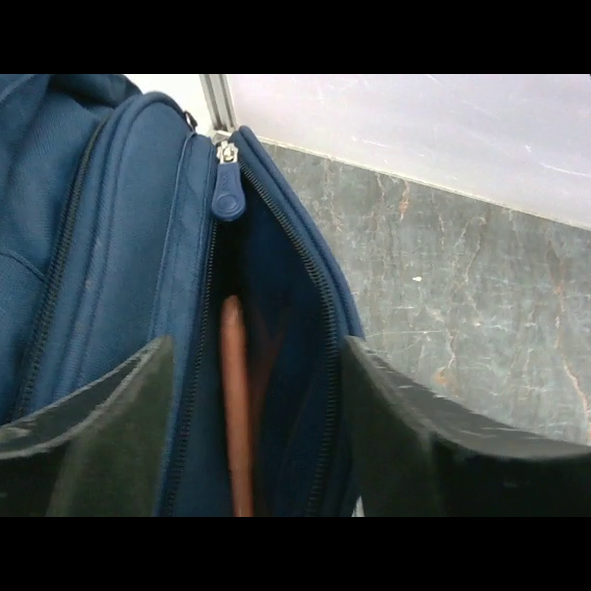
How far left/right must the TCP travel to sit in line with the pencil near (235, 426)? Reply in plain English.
0.009 m to the left or so.

